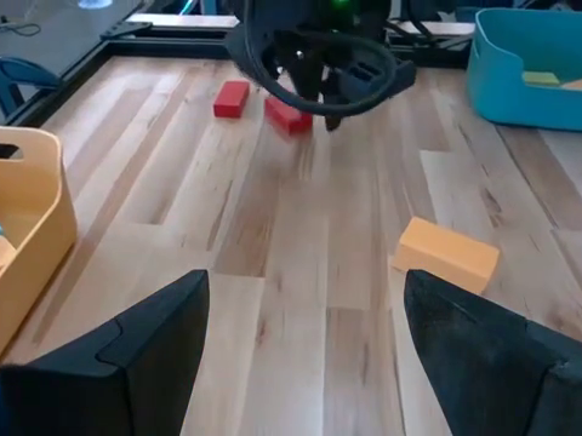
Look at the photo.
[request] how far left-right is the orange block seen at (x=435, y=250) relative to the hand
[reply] 9.5 cm to the right, approximately.
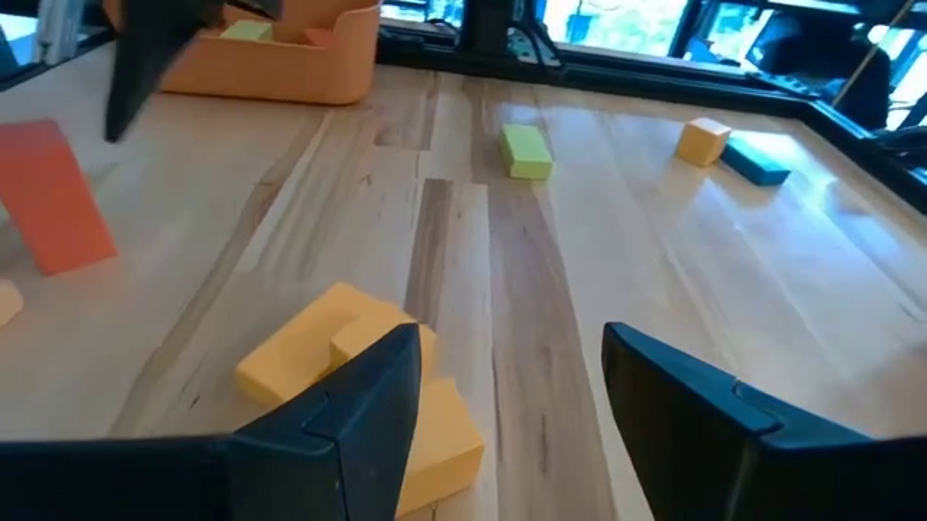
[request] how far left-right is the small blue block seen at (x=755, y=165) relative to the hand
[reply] 22.1 cm to the right, approximately.
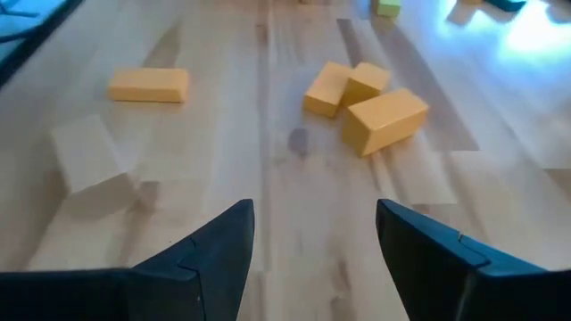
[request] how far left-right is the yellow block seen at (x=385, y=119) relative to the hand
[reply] 5.8 cm to the right, approximately.
